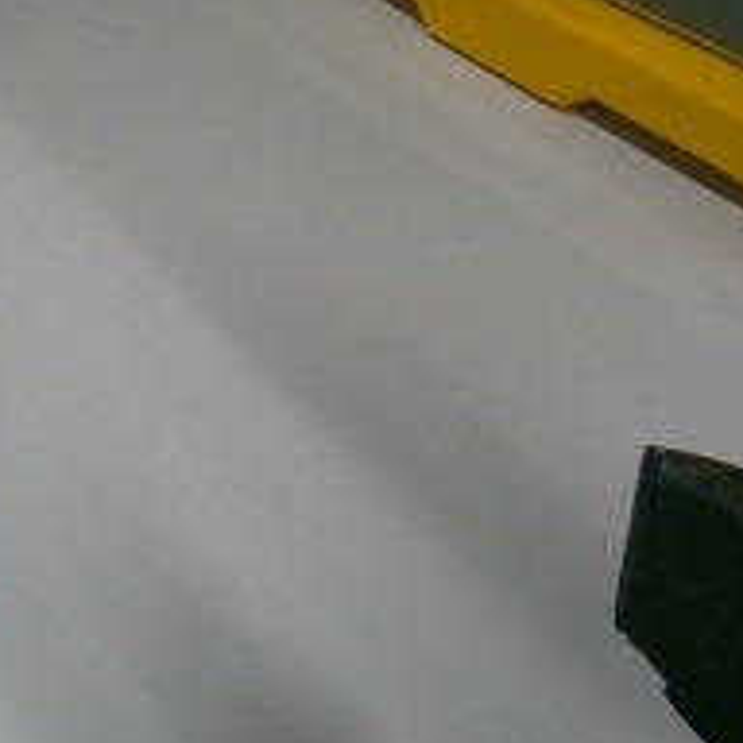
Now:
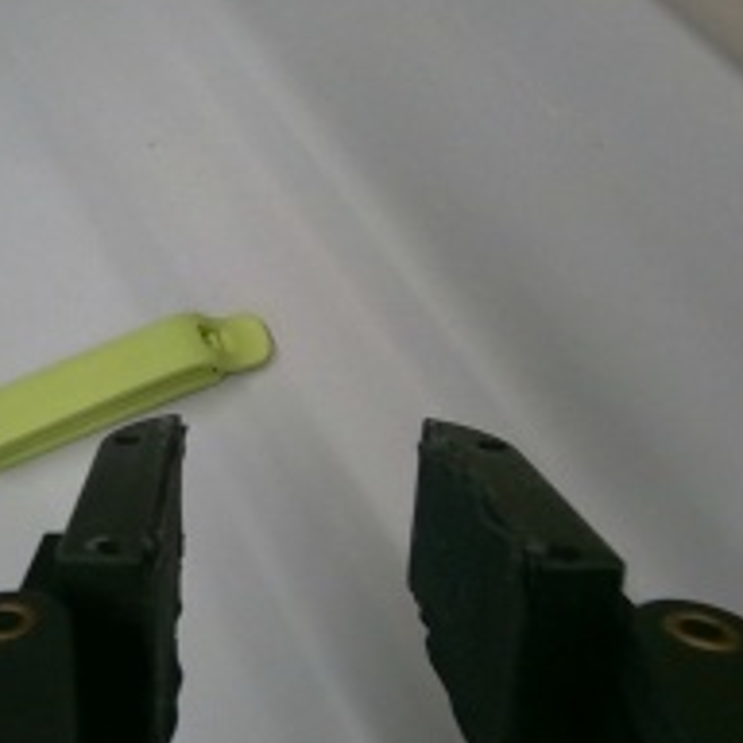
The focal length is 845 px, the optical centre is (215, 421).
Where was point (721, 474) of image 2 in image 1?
[193, 195]
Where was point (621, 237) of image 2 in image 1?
[139, 79]
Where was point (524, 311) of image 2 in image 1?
[69, 127]
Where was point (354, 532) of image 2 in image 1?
out of view
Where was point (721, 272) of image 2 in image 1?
[204, 90]
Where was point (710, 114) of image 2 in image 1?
[205, 8]
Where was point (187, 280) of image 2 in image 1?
out of view
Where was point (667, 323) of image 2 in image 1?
[165, 120]
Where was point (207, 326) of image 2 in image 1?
out of view
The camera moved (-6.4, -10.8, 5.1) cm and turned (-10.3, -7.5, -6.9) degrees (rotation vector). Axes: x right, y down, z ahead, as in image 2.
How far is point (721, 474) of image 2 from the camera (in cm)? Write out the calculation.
Same point in image 1: (193, 195)
Lens distortion: small
Corrected for the turn = (193, 195) rotated by (10.3, 7.5, 6.9) degrees = (345, 26)
Parallax in y = 26 − 474 = -448 px
Pixels from centre = 26 − 421 = -395 px
Depth = (focal length × move down − pixels from centre × move ahead) ÷ parallax = (845 × (-10.8) − (-395) × 5.1) ÷ (-448) = (-9126 − (-2014.5)) ÷ (-448) = -7111.5 ÷ (-448) = 15.9 cm
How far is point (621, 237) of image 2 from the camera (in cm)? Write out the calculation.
Same point in image 1: (139, 79)
Lens distortion: small
Corrected for the turn = (139, 79) rotated by (10.3, 7.5, 6.9) degrees = (303, -114)
Parallax in y = -114 − 237 = -351 px
Pixels from centre = -114 − 421 = -535 px
Depth = (focal length × move down − pixels from centre × move ahead) ÷ parallax = (845 × (-10.8) − (-535) × 5.1) ÷ (-351) = (-9126 − (-2728.5)) ÷ (-351) = -6397.5 ÷ (-351) = 18.2 cm
